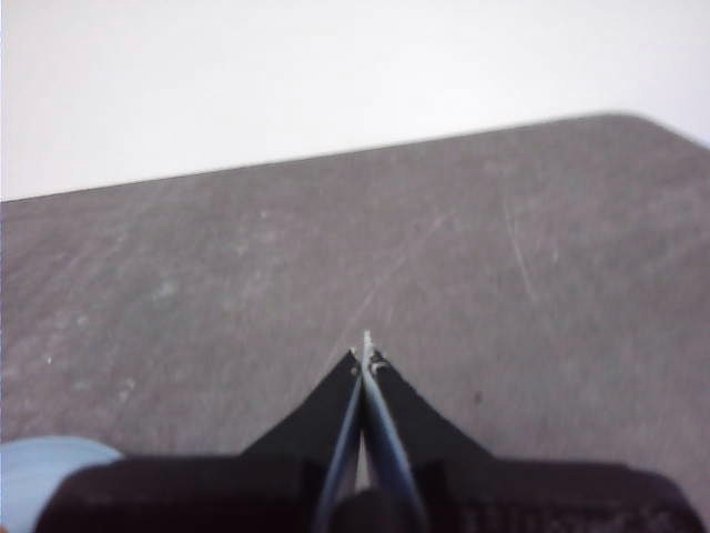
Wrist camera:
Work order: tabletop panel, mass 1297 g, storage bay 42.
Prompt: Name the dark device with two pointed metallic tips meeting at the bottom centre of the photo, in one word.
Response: Gripper

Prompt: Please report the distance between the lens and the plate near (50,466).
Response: ~0.293 m

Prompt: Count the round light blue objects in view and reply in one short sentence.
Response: There is one round light blue object in view.

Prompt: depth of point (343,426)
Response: ~0.092 m

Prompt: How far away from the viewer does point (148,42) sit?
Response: ~0.686 m

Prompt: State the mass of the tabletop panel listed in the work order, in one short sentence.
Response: The tabletop panel's mass is 1297 g.

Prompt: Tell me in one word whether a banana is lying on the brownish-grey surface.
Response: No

